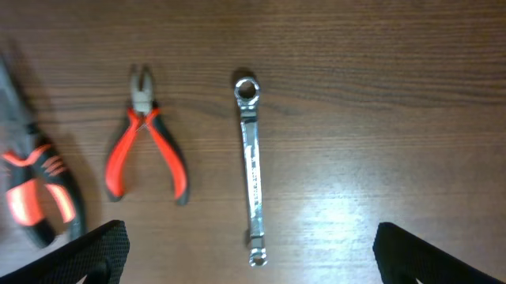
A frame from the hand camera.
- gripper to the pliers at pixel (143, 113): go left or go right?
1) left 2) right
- 1
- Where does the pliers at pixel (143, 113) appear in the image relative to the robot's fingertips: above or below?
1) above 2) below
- 1
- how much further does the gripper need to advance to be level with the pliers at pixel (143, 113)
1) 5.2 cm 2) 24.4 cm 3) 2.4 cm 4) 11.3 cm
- 4
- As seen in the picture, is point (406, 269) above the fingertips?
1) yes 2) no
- 2
